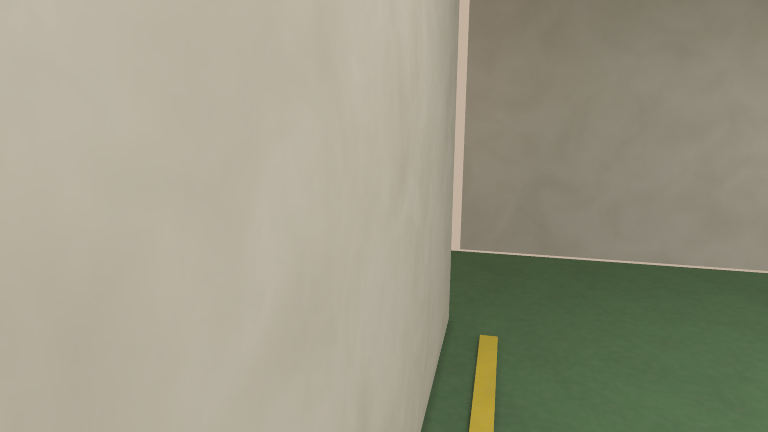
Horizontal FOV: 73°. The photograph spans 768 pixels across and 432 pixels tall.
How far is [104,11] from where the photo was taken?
0.363 metres

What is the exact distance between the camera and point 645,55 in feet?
12.492

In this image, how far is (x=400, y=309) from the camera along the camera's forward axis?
5.131 ft

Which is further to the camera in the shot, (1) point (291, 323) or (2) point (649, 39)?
(2) point (649, 39)

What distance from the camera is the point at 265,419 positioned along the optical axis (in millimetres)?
664

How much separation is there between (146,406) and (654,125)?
13.838ft

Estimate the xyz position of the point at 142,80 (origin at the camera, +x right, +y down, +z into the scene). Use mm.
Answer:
(-188, -105, 405)

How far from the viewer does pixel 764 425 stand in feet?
7.326

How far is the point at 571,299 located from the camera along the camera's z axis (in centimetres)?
349.0

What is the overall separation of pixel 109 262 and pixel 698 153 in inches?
172.08

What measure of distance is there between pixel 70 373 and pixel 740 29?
447.9 centimetres

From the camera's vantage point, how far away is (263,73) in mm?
604

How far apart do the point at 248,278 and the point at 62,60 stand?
0.319 m

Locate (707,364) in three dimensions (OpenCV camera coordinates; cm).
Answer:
(168.1, 77.2, 270.4)

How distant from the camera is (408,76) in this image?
1474mm

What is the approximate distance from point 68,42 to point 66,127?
0.179 ft

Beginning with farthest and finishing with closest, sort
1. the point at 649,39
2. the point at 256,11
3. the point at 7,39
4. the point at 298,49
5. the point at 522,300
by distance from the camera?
the point at 649,39 > the point at 522,300 > the point at 298,49 > the point at 256,11 > the point at 7,39

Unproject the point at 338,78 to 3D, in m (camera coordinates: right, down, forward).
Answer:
(-0.076, -0.230, 0.870)

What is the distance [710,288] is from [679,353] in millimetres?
1132

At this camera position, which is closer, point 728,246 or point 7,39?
point 7,39

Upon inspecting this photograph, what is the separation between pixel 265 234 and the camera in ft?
2.077

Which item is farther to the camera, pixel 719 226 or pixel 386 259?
pixel 719 226

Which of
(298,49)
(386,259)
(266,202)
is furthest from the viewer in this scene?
(386,259)
